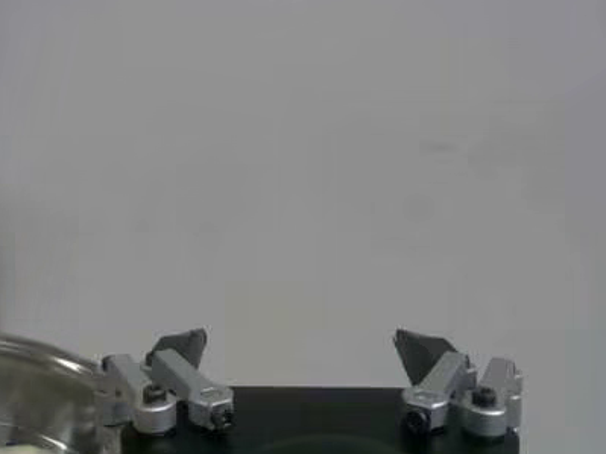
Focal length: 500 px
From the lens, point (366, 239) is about 19 inches away.
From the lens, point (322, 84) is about 20 inches away.
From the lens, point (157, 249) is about 25 inches away.
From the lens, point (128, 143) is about 27 inches away.
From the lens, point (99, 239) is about 28 inches away.
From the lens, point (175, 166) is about 25 inches away.
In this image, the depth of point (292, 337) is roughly 20 inches.
